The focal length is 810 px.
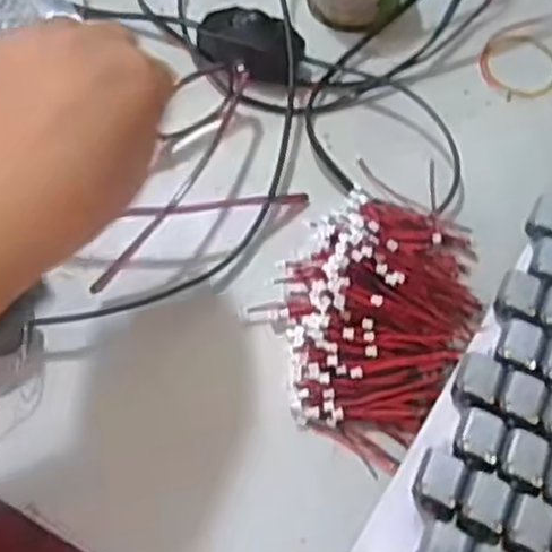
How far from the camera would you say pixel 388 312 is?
1.285ft

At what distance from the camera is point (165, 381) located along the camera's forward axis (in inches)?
16.04

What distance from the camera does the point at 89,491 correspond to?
15.26 inches

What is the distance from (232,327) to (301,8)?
0.679ft

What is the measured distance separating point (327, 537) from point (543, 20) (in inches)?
12.56

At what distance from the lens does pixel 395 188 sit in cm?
43.5

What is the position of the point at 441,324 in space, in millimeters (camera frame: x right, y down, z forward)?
(80, 22, 400)

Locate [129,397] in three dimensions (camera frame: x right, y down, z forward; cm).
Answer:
(-7.0, 5.7, 40.4)

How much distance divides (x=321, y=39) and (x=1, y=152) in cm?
27.2

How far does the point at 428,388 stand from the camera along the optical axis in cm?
38.6

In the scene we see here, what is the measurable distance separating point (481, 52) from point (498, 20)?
0.089 feet

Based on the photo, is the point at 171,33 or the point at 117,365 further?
the point at 171,33

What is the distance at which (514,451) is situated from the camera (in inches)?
13.99

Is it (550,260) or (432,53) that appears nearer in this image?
(550,260)

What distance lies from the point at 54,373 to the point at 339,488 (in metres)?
0.145

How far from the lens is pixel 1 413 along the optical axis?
1.287 ft

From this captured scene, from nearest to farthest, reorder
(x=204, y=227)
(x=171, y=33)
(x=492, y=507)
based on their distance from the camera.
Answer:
(x=492, y=507)
(x=204, y=227)
(x=171, y=33)

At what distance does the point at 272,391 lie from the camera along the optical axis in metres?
0.401

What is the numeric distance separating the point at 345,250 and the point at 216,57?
0.474 feet

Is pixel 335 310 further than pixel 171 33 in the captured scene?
No

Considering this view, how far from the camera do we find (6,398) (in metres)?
0.396

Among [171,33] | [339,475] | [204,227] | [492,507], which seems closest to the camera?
[492,507]

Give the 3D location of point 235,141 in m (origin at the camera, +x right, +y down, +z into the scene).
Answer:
(-0.022, -0.075, 0.451)
